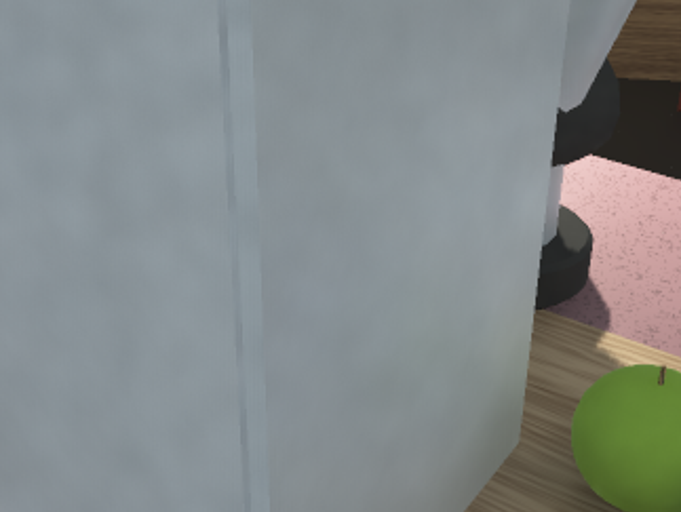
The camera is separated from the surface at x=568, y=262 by 657 mm.
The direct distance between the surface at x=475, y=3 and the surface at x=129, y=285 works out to 159 mm.
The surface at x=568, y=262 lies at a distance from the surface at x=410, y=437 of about 277 mm.
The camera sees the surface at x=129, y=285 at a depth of 322 mm.
